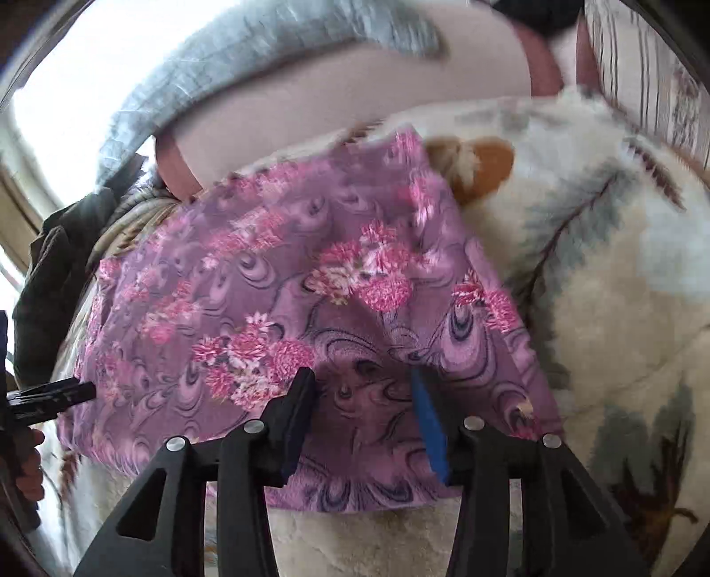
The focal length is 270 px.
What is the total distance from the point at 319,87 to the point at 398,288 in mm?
351

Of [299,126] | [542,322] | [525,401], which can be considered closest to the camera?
[525,401]

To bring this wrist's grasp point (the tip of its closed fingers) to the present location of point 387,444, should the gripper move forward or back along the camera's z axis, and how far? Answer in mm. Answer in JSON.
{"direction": "back", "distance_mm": 36}

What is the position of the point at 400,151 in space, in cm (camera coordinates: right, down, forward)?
(3.4, -12.1, 19.5)

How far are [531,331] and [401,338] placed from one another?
6.4 cm

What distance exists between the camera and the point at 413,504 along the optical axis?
0.078m

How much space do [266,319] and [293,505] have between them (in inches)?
3.63

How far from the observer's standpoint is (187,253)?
20.6 cm

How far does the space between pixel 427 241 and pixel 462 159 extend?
12.1 centimetres

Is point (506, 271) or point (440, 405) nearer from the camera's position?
point (440, 405)

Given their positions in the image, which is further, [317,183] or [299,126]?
[299,126]

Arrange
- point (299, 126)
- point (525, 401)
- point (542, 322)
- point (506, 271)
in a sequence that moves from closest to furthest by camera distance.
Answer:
1. point (525, 401)
2. point (542, 322)
3. point (506, 271)
4. point (299, 126)

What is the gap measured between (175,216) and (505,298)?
347 mm

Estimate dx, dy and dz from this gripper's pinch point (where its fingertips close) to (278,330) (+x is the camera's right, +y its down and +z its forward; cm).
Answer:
(-4.0, -2.2, 0.2)

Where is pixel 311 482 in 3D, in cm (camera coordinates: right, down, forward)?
(-1.8, 7.1, 8.9)

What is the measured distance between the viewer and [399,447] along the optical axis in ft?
0.300

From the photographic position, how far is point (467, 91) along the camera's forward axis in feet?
0.974

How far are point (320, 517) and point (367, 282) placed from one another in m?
0.115

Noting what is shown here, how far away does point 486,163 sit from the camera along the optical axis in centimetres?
18.9

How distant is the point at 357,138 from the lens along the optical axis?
0.284 metres

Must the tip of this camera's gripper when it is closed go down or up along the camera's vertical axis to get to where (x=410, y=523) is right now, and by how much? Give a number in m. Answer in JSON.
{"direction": "down", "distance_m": 0.053}

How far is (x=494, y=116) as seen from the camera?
241mm

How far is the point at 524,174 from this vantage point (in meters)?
0.169

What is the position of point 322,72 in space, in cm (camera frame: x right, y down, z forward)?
(-5.0, -32.1, 28.2)

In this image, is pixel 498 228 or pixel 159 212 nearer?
pixel 498 228

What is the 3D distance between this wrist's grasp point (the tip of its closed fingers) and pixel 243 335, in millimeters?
66

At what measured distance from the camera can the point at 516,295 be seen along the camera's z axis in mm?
125
